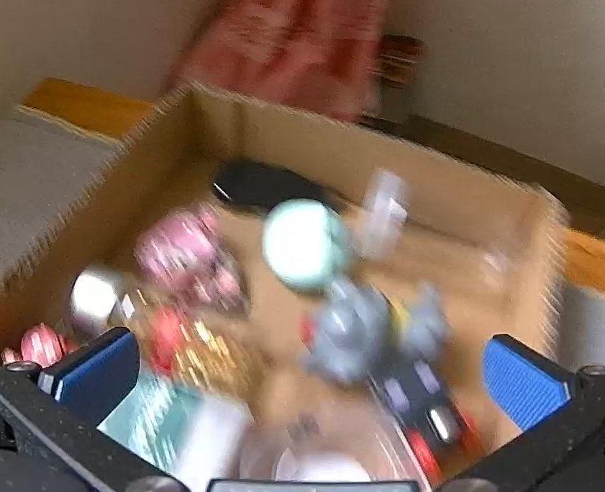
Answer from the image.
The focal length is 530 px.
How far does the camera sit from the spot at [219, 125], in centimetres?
35.1

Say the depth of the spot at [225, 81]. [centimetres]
77.3

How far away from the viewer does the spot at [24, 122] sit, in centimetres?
39.9

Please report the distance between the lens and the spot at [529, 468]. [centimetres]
6.2

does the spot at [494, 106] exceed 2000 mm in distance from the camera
nope

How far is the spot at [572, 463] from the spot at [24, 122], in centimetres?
45.1

